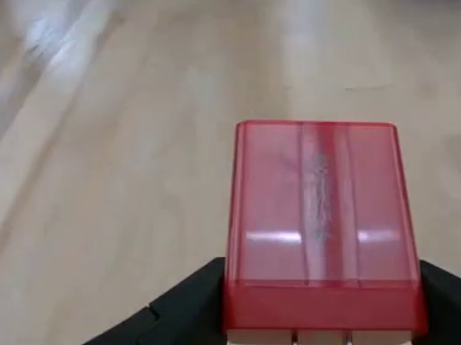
[request] will need to grip the red block, how wide is it
(Unit: inches)
[reply] 1.7
